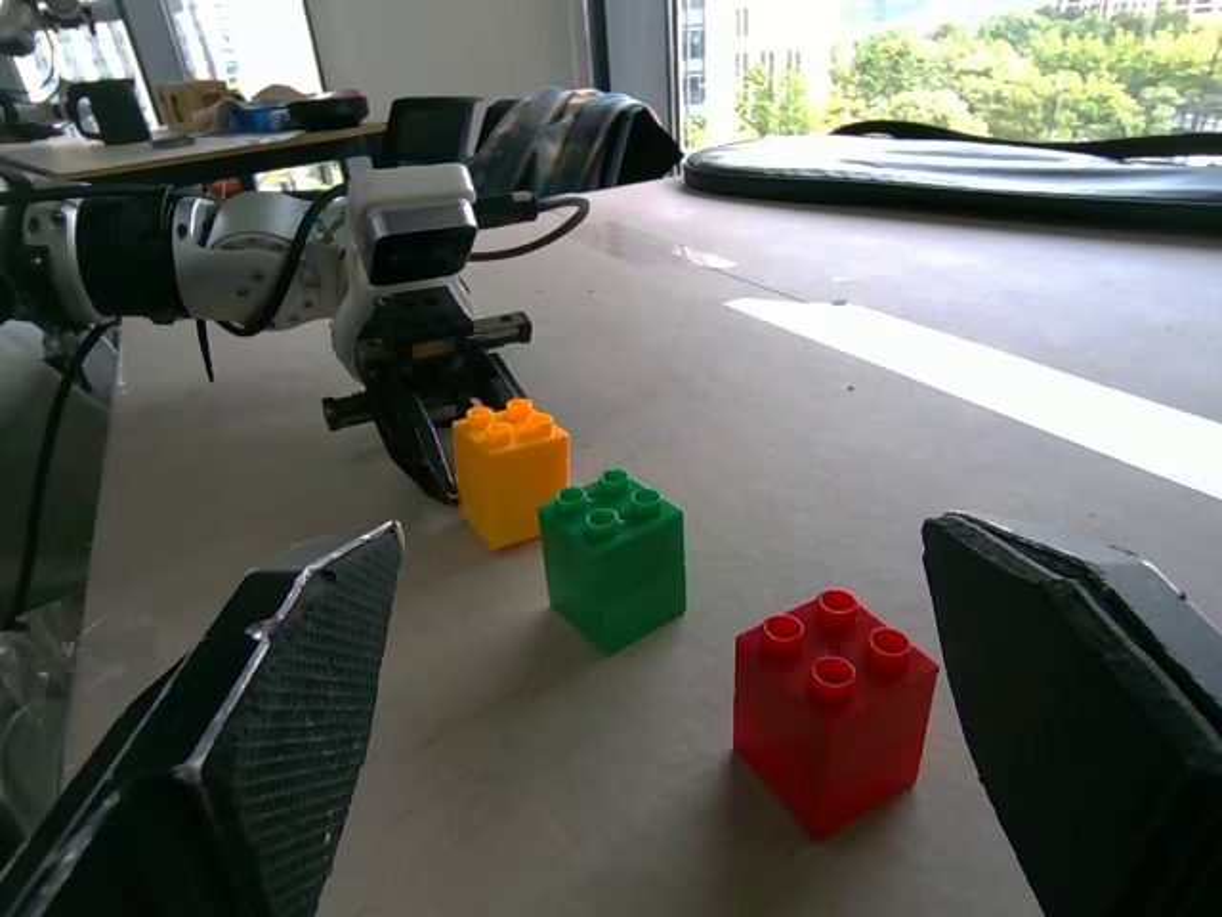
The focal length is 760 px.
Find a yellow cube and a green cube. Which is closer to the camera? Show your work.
Yellow cube: at (510, 453), depth ~ 25.2 cm
Green cube: at (613, 533), depth ~ 20.8 cm
Compare the depths: 20.8 < 25.2
Closer: green cube
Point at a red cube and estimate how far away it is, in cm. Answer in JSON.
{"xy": [833, 688], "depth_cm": 14.8}
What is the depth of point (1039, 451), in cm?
29.0
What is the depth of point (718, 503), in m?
0.280
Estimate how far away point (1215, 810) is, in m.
0.055
